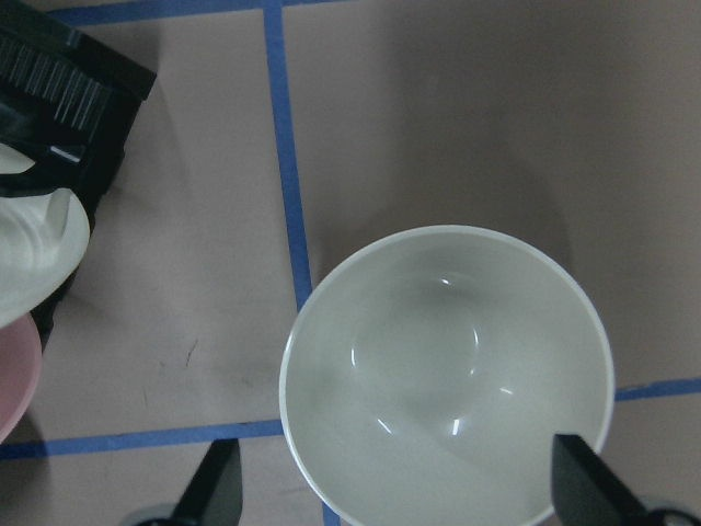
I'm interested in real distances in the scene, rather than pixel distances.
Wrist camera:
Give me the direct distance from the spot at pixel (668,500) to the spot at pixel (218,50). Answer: around 14.8 in
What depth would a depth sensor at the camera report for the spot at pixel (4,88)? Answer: around 9.9 in
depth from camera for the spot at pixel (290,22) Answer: around 10.6 in
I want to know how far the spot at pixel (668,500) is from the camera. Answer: around 12.4 in
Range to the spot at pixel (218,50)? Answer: around 10.7 in
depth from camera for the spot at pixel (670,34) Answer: around 10.8 in
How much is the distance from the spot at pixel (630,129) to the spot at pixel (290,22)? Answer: around 7.7 in
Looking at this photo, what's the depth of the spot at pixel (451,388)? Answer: around 11.9 in
